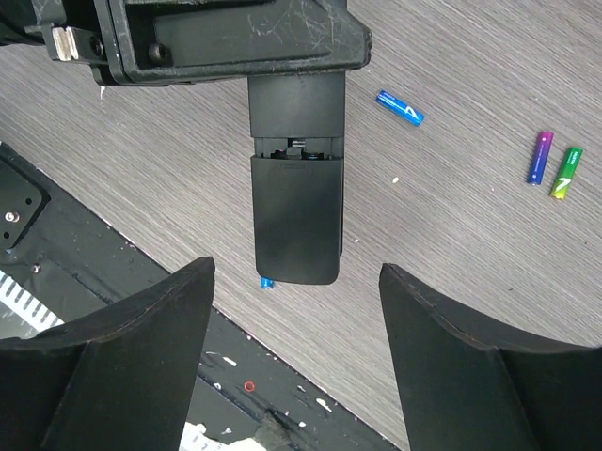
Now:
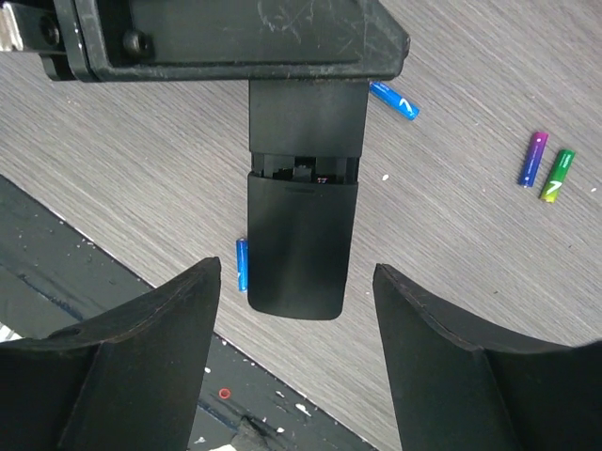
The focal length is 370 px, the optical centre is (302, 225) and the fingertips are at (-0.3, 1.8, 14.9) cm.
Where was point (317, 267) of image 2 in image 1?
[311, 236]
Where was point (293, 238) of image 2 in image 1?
[288, 211]
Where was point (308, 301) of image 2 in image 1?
[305, 267]
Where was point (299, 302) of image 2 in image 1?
[298, 269]
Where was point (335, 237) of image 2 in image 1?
[324, 208]
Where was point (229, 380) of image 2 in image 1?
[254, 373]
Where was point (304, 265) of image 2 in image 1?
[300, 235]
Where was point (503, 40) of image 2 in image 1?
[503, 49]
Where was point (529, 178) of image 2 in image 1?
[536, 176]
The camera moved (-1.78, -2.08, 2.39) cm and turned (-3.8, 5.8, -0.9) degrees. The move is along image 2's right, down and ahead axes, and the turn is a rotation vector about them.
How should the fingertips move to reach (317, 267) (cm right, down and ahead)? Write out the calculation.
Match in image 1: (311, 236)
Lens distortion: small
Corrected for the turn = (311, 236) rotated by (3.8, -5.8, 0.9) degrees = (273, 211)
Disparity in y = 211 - 267 = -56 px
Pixels from centre = 211 - 225 = -14 px
Depth = (focal length * move down - pixels from centre * move ahead) / disparity = (370 * (-2.08) - (-14) * 2.39) / (-56) = (-769.6 - (-33.46)) / (-56) = -736.14 / (-56) = 13.1 cm
Right of the camera = (x - centre x) * depth / focal length = (317 - 302) * 13.1 / 370 = 0.5 cm
Down from the camera = (y - centre y) * depth / focal length = (267 - 225) * 13.1 / 370 = 1.5 cm
From the fingertips = (right, down, depth) - fingertips = (0.5, 1.5, 13.1) - (-0.3, 1.8, 14.9) = (0.8, -0.3, -1.8) cm
Between the fingers? maybe
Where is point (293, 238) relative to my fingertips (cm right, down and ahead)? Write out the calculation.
Match in image 1: (288, 211)
Lens distortion: small
Corrected for the turn = (288, 211) rotated by (3.8, -5.8, 0.9) degrees = (250, 186)
Disparity in y = 186 - 238 = -52 px
Pixels from centre = 186 - 225 = -39 px
Depth = (focal length * move down - pixels from centre * move ahead) / disparity = (370 * (-2.08) - (-39) * 2.39) / (-52) = (-769.6 - (-93.21)) / (-52) = -676.39 / (-52) = 13.0 cm
Right of the camera = (x - centre x) * depth / focal length = (293 - 302) * 13.0 / 370 = -0.3 cm
Down from the camera = (y - centre y) * depth / focal length = (238 - 225) * 13.0 / 370 = 0.5 cm
From the fingertips = (right, down, depth) - fingertips = (-0.3, 0.5, 13.0) - (-0.3, 1.8, 14.9) = (0.0, -1.3, -1.9) cm
Between the fingers? no
